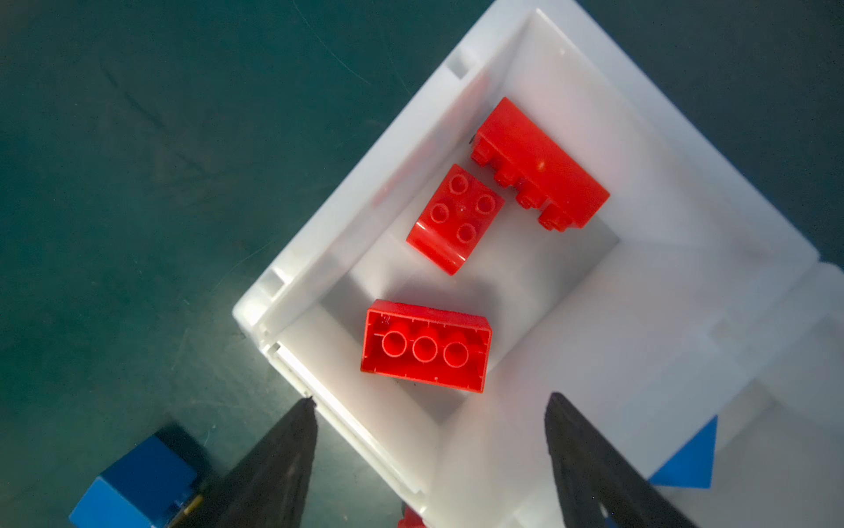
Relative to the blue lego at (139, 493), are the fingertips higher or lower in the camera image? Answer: higher
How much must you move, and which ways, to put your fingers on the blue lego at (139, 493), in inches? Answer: 6.3 inches to the left; 4.1 inches down; 1.2 inches forward
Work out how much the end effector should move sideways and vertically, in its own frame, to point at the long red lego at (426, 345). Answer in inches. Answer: 0.1 inches to the right; 1.0 inches down
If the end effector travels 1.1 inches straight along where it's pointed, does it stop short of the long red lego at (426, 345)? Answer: yes
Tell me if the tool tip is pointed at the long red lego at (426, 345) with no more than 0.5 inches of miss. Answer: no
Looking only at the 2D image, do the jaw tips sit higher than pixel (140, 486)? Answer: yes
